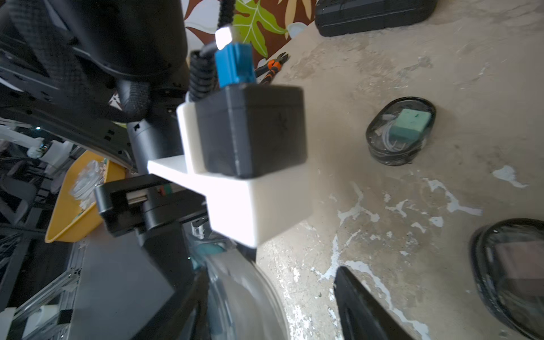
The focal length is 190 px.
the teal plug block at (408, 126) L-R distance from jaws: Right: 20.9 centimetres.
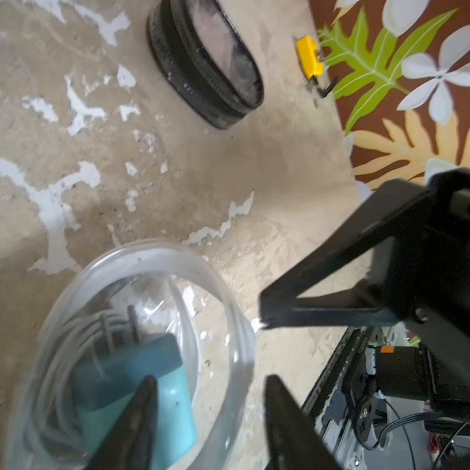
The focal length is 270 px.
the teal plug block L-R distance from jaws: Left: 4.1 centimetres.
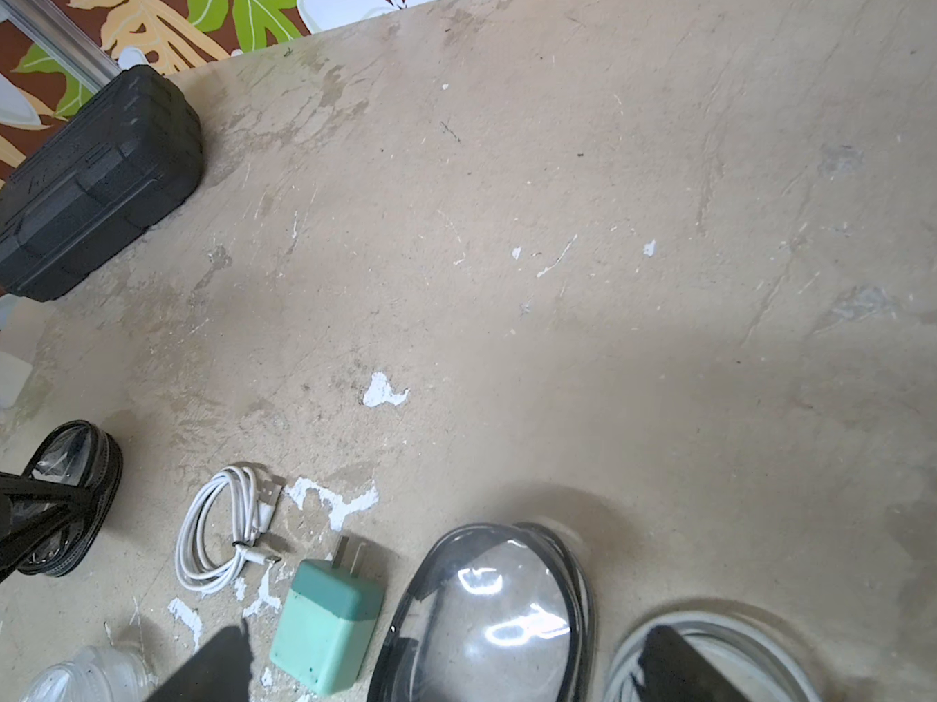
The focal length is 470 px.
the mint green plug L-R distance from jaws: Left: 5.3 centimetres.
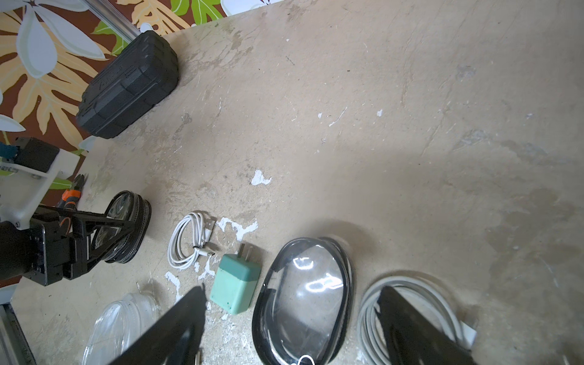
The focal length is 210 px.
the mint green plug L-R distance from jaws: Left: 5.6 centimetres.
